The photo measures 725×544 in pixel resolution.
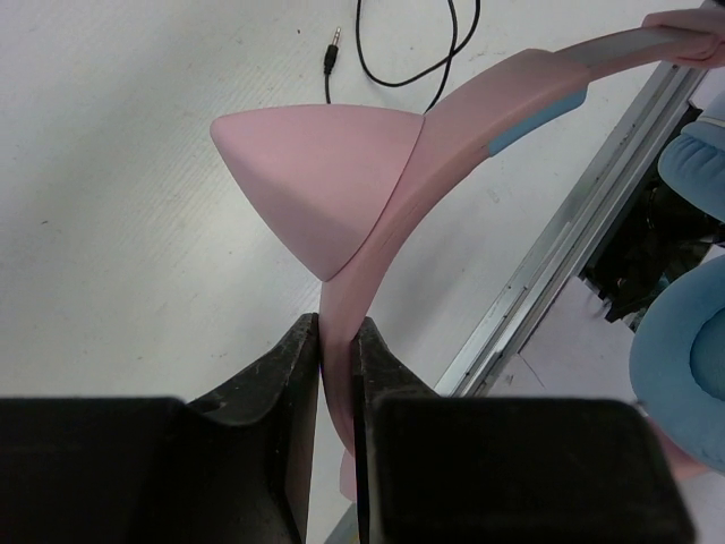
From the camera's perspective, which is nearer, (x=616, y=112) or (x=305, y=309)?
(x=305, y=309)

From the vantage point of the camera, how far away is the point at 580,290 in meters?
0.401

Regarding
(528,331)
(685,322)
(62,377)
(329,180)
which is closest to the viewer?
(329,180)

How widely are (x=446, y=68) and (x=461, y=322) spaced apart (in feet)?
0.681

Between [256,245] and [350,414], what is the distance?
21.7 centimetres

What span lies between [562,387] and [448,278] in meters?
0.155

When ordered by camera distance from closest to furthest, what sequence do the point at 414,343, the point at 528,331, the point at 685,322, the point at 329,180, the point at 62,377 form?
the point at 329,180, the point at 685,322, the point at 62,377, the point at 414,343, the point at 528,331

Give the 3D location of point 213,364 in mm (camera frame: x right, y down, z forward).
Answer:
(-102, 64, 322)

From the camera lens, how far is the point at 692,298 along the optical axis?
0.172m

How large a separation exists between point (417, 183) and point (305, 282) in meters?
0.243

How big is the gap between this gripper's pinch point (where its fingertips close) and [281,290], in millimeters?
189

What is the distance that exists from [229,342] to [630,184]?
1.238ft

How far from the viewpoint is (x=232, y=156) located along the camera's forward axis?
4.38 inches

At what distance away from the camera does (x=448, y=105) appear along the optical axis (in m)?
0.105

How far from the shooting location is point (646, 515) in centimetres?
2.9

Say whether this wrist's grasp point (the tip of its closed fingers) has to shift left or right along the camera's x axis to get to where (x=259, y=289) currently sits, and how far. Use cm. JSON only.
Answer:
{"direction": "left", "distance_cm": 6.4}

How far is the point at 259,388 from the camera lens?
0.086m

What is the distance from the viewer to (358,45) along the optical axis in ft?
1.105

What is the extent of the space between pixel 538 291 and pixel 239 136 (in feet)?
1.131

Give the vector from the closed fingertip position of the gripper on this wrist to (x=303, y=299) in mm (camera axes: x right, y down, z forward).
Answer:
(-33, 1, 187)

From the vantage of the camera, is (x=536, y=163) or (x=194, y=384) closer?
(x=194, y=384)

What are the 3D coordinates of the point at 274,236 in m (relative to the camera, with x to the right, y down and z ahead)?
(-0.058, -0.029, 0.328)

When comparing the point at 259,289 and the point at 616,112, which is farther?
the point at 616,112

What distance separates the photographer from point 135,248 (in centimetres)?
30.4

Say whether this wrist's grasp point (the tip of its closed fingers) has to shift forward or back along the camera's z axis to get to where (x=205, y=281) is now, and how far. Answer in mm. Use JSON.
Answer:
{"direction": "forward", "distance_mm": 168}

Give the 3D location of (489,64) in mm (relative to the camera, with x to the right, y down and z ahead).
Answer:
(113, -176, 367)

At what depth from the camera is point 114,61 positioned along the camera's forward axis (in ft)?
0.963
